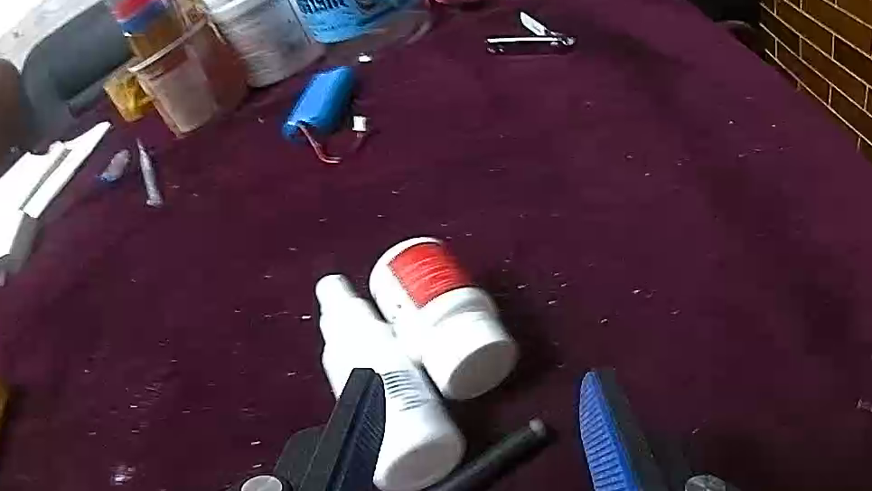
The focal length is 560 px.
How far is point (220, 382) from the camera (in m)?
0.233
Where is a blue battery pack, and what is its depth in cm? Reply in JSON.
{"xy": [323, 103], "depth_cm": 35.1}
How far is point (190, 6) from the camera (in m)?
0.391
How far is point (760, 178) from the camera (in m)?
0.213
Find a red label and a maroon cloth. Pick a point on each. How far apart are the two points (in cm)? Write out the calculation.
Red label: at (424, 270), depth ≈ 19.5 cm
Maroon cloth: at (664, 217), depth ≈ 22.3 cm
Offset across the image ≈ 9.9 cm
Depth offset = 22.3 - 19.5 = 2.8 cm
Straight-line distance = sqrt(offset across the image^2 + depth offset^2) = sqrt(9.9^2 + 2.8^2) = 10.3 cm
